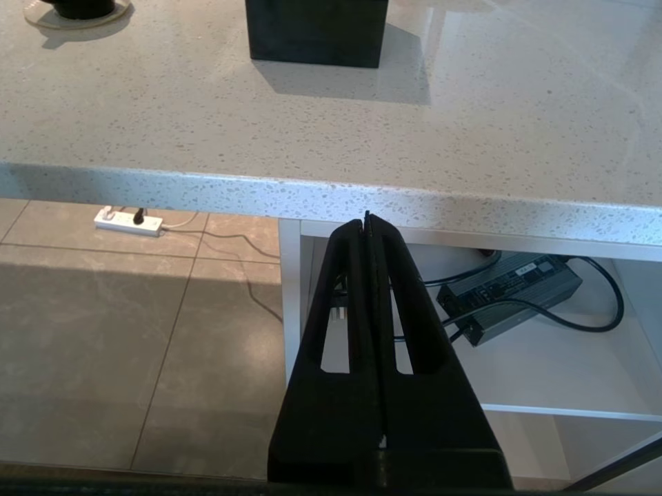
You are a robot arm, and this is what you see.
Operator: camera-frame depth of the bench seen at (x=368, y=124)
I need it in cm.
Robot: 34.5
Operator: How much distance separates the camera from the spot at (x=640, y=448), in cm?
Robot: 74.9
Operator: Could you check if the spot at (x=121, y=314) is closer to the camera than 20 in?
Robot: no
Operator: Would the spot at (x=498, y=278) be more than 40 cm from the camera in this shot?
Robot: yes
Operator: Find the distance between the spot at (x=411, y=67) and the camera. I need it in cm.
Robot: 39.7
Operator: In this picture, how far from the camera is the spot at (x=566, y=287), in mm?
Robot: 701
